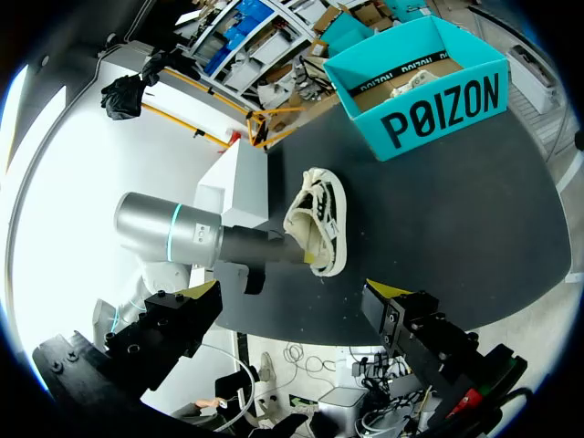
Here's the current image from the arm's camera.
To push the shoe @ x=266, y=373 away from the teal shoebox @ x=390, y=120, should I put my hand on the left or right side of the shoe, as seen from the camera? right
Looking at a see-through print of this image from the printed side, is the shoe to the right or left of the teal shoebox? left
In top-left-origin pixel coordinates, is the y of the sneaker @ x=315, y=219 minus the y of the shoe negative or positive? negative
